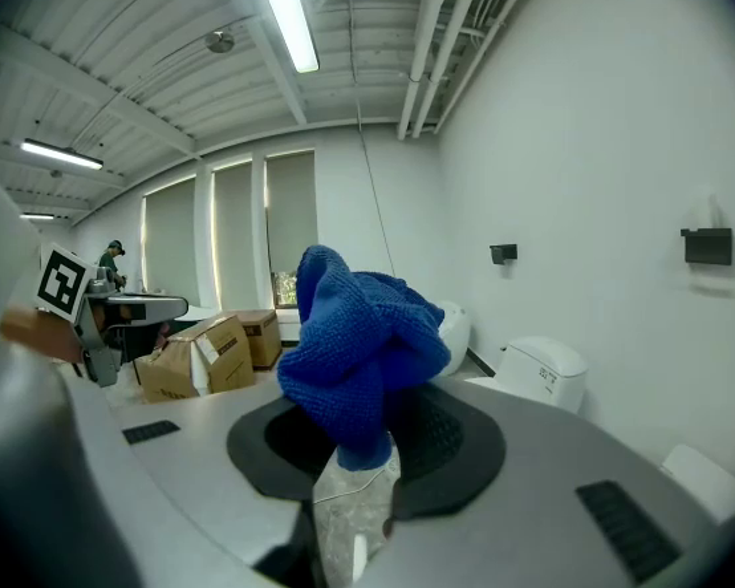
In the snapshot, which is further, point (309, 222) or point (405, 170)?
point (309, 222)

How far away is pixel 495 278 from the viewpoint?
4.394 feet

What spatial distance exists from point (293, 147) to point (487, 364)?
10.134 feet

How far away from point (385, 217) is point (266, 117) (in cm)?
186.8

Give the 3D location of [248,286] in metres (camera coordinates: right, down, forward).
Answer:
(-1.526, -0.078, 2.386)

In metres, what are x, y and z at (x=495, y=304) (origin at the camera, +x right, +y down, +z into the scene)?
(0.966, 0.097, 1.375)

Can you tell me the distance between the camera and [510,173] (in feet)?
3.153

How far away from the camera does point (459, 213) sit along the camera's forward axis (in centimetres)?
172.9

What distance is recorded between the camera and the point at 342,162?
2015 mm

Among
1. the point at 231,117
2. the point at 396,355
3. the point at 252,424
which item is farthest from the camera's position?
the point at 231,117

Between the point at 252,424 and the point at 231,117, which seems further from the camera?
the point at 231,117

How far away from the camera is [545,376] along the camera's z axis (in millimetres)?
605

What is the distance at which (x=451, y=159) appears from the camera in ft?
5.465

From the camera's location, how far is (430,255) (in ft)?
7.003

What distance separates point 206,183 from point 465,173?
10.435 ft

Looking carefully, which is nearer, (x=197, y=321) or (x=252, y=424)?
(x=252, y=424)

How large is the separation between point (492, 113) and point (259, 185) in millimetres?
2508

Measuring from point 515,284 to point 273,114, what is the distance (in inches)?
114.17

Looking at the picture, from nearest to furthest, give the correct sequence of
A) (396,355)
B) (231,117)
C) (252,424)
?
(252,424) < (396,355) < (231,117)

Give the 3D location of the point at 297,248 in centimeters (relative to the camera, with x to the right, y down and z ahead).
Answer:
(-85.0, -53.9, 233.6)

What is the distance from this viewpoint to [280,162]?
2.144 meters

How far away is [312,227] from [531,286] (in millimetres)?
2204

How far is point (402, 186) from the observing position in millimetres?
2035
